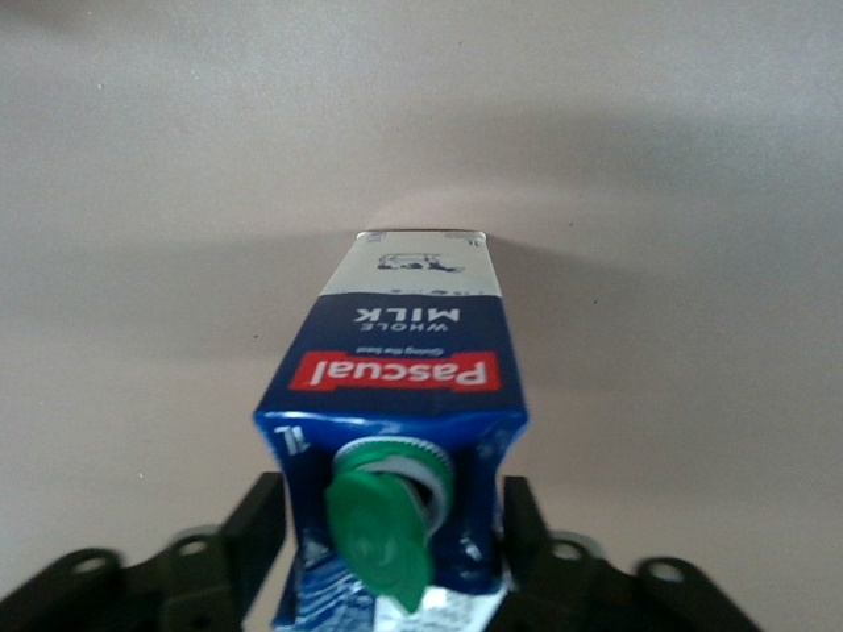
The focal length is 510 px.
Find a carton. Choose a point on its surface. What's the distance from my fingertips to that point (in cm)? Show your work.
Where the fingertips would meet: at (393, 514), depth: about 16.4 cm
Carton: at (402, 348), depth: about 15.3 cm
Ahead = object depth - fingertip depth = 15.3 - 16.4 = -1.1 cm
Right of the fingertips: about 0.3 cm
Down from the fingertips: about -5.4 cm
Straight-line distance = sqrt(ahead^2 + right^2 + down^2) = sqrt((-1.1)^2 + 0.3^2 + (-5.4)^2) = 5.5 cm
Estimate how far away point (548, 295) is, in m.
0.31
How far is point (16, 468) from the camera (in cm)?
37.2
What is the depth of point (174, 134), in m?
0.28
